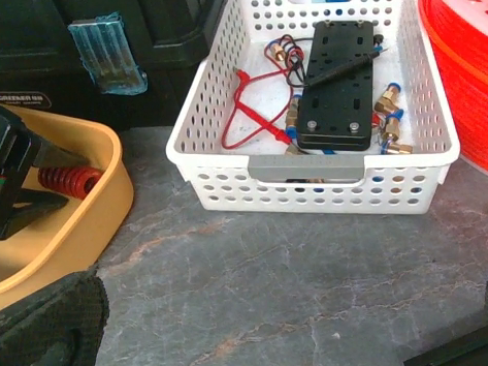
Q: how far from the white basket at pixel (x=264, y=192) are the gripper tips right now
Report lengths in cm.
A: About 22.2 centimeters.
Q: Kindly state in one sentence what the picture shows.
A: The picture shows containers of assorted hardware and wires arranged on a dark, veined surface, with parts of black gripper-like objects visible at the lower edges.
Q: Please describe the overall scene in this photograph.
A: A white perforated basket holding a black plate with holes, red and black wires, and several brass and blue fittings rests on a dark grey, marble-patterned surface. To its left is a yellow-orange container with a red coiled object inside, and a black case stands behind it. Bright red coiled material is partly visible at the right edge.
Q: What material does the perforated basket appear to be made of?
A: White plastic.
